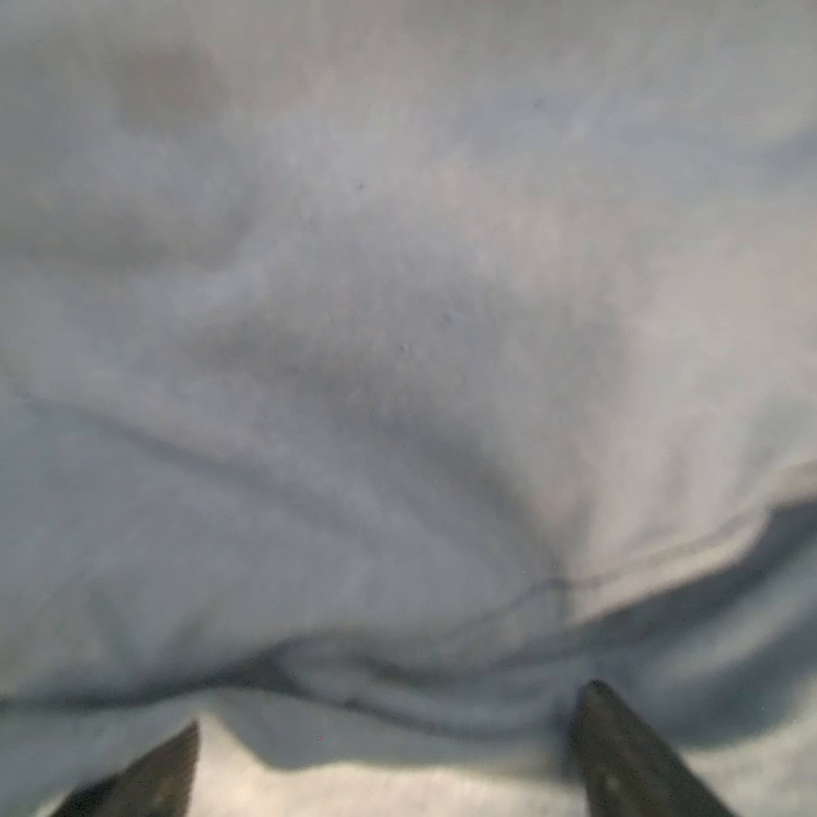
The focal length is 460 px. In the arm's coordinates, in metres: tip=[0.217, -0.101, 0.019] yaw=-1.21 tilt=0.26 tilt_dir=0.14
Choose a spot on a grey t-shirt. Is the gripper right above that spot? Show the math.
Grey t-shirt: pixel (362, 370)
Going straight down, the gripper lands at: (374, 647)
Offset right in the picture: about -0.002 m
Offset up in the picture: about 0.060 m
Picture right, in the arm's axes = (cos(yaw), sin(yaw)) = (cos(-1.21), sin(-1.21)) = (0.353, -0.936)
Picture up, in the arm's axes = (-sin(yaw), cos(yaw)) = (0.936, 0.353)
Move = offset right * picture right + offset up * picture up = -0.002 * (0.353, -0.936) + 0.060 * (0.936, 0.353) = (0.055, 0.023) m
New position = tip + move = (0.217, -0.101) + (0.055, 0.023) = (0.272, -0.078) m
Distance to move = sqrt(0.055^2 + 0.023^2) = 0.060 m
Lined up (within 0.02 m)? 0.060 >= 0.02, so no
